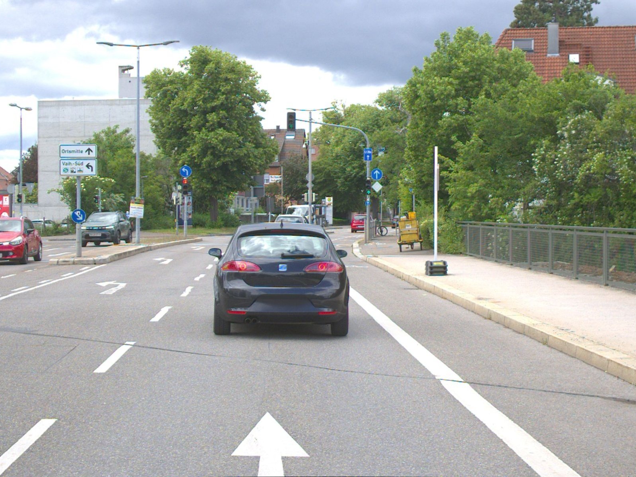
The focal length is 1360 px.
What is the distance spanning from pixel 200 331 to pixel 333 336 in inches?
74.3

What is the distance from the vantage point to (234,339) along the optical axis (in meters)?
16.6

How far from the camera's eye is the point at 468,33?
165 feet

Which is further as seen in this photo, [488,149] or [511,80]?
[511,80]

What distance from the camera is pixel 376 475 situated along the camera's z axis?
27.0 feet

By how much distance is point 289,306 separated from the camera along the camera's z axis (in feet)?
53.3

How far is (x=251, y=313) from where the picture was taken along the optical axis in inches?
642

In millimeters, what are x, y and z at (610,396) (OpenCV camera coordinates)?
(2543, 1361, 11856)

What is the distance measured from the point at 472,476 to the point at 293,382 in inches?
178

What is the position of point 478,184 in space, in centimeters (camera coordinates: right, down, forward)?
(522, -175, 4438)

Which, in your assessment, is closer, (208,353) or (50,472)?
(50,472)

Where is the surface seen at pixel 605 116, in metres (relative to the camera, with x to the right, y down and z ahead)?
(8.57, -3.61, 40.67)

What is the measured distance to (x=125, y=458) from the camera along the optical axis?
851 centimetres

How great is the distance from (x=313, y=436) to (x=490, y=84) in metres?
40.6

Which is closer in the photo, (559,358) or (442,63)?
(559,358)

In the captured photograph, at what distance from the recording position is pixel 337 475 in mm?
8084

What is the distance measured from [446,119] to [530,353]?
33.9m

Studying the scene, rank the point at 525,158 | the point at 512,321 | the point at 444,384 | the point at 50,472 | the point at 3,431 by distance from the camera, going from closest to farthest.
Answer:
the point at 50,472 → the point at 3,431 → the point at 444,384 → the point at 512,321 → the point at 525,158

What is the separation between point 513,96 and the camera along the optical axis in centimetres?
4355

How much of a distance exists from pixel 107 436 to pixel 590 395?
15.1ft

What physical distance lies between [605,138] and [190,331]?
25.3 metres

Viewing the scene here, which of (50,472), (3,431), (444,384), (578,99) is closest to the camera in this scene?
(50,472)

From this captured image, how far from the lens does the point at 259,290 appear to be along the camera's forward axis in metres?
16.2
